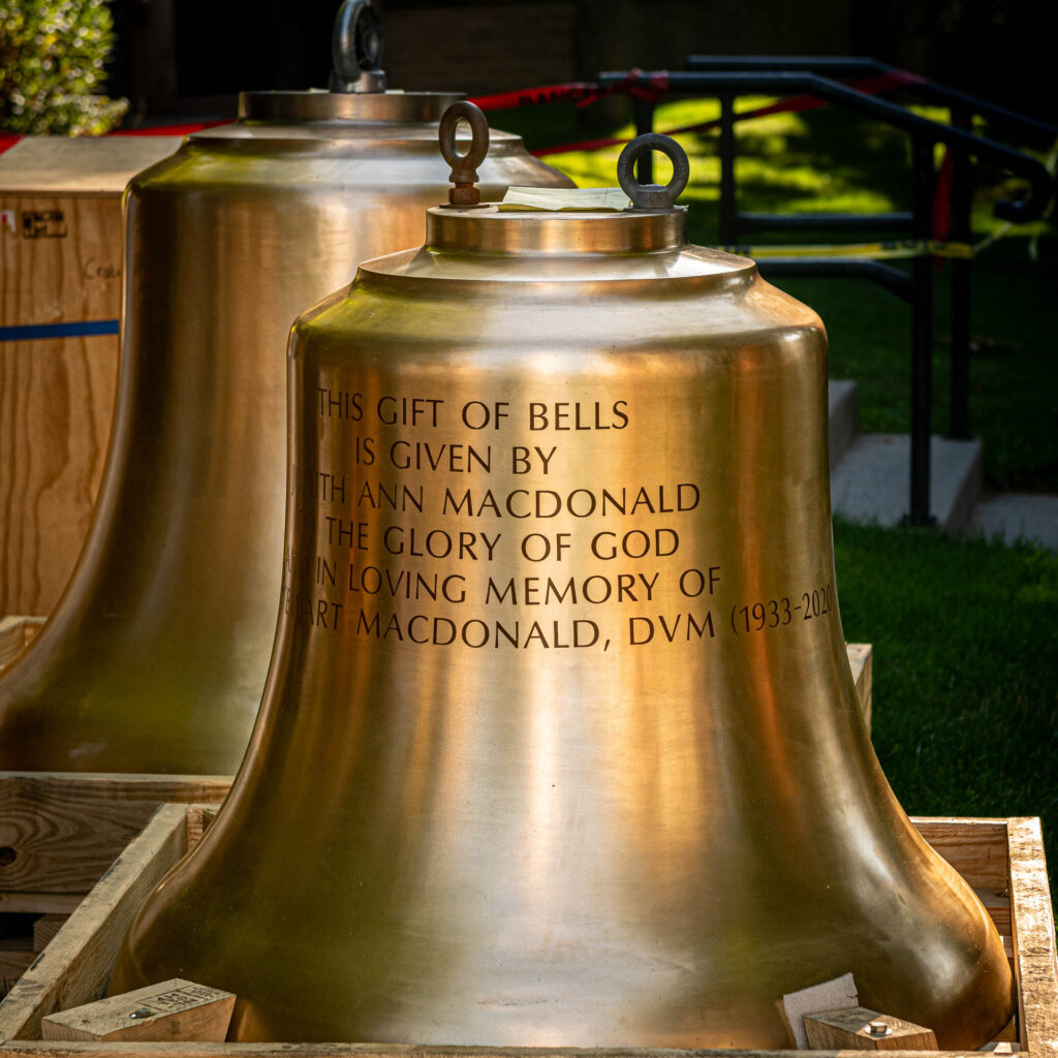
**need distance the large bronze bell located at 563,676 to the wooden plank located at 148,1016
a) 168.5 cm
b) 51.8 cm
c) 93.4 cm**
b)

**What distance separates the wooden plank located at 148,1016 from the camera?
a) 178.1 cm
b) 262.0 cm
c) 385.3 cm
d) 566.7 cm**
b)

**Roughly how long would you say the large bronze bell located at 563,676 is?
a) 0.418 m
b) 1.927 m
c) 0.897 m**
c)

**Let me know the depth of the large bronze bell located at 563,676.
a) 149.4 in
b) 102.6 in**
b)

